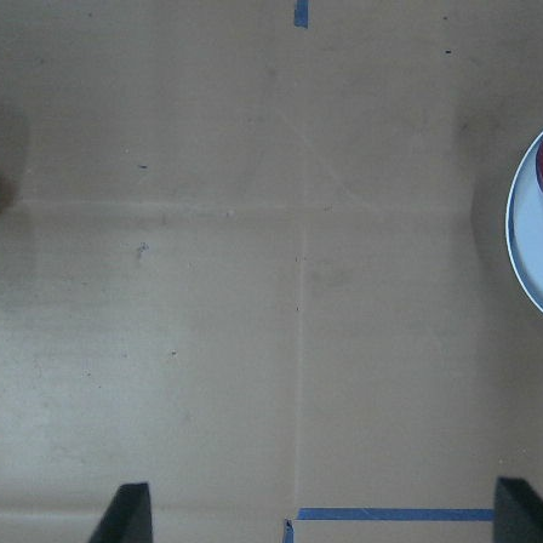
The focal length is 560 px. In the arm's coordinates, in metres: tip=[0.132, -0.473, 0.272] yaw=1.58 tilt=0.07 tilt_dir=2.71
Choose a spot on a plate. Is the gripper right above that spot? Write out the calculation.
Plate: pixel (537, 224)
Going straight down, the gripper lands at: (286, 353)
Offset right in the image ≈ 0.188 m
Offset up in the image ≈ 0.092 m
Image right, in the arm's axes = (cos(yaw), sin(yaw)) = (cos(1.58), sin(1.58)) = (-0.009, 1.000)
Image up, in the arm's axes = (-sin(yaw), cos(yaw)) = (-1.000, -0.009)
Move = offset right × image right + offset up × image up = 0.188 × (-0.009, 1.000) + 0.092 × (-1.000, -0.009) = (-0.094, 0.187) m
Goal = tip + move = (0.132, -0.473) + (-0.094, 0.187) = (0.038, -0.286) m
Length of the move = √((-0.094)² + 0.187²) = 0.209 m
Lined up (within 0.02 m)? 0.209 ≥ 0.02, so no
